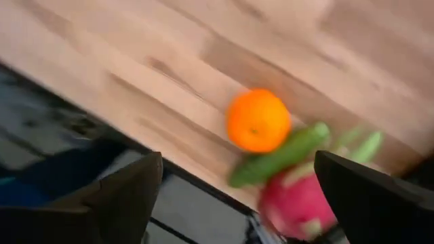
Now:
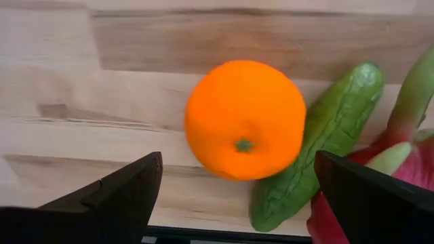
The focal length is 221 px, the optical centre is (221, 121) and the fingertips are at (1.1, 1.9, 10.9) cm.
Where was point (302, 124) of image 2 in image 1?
[283, 135]
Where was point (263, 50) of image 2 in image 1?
[280, 91]
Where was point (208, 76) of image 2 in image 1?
[252, 92]
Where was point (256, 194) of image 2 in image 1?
[239, 164]
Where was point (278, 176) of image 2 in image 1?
[257, 158]
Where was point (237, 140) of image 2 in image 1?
[251, 126]
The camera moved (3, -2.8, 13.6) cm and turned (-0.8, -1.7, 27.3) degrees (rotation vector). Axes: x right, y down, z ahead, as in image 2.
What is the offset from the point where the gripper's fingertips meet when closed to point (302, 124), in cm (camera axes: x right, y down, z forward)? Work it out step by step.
Match in image 1: (283, 135)
Lens distortion: small
With the camera's turn undone = (283, 135) rotated by (0.8, 1.7, -27.3) degrees = (289, 100)
Shift in y = 100 − 124 = -24 px
Pixels from centre = 100 − 121 = -21 px
Depth = (focal length × move down − pixels from centre × move ahead) / shift = (221 × (-2.8) − (-21) × 13.6) / (-24) = (-618.8 − (-285.6)) / (-24) = -333.2 / (-24) = 13.9 cm
Right of the camera = (x − centre x) × depth / focal length = (302 − 221) × 13.9 / 221 = 5.1 cm
Down from the camera = (y − centre y) × depth / focal length = (124 − 121) × 13.9 / 221 = 0.2 cm
Offset = (right, down, depth) − fingertips = (5.1, 0.2, 13.9) − (1.1, 1.9, 10.9) = (4.0, -1.7, 3.0) cm
Between the fingers? no
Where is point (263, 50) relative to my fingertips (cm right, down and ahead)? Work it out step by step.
Match in image 1: (280, 91)
Lens distortion: small
With the camera's turn undone = (280, 91) rotated by (0.8, 1.7, -27.3) degrees = (266, 62)
Shift in y = 62 − 50 = 12 px
Pixels from centre = 62 − 121 = -59 px
Depth = (focal length × move down − pixels from centre × move ahead) / shift = (221 × (-2.8) − (-59) × 13.6) / 12 = (-618.8 − (-802.4)) / 12 = 183.6 / 12 = 15.3 cm
Right of the camera = (x − centre x) × depth / focal length = (263 − 221) × 15.3 / 221 = 2.9 cm
Down from the camera = (y − centre y) × depth / focal length = (50 − 121) × 15.3 / 221 = -4.9 cm
Offset = (right, down, depth) − fingertips = (2.9, -4.9, 15.3) − (1.1, 1.9, 10.9) = (1.8, -6.8, 4.4) cm
Between the fingers? no
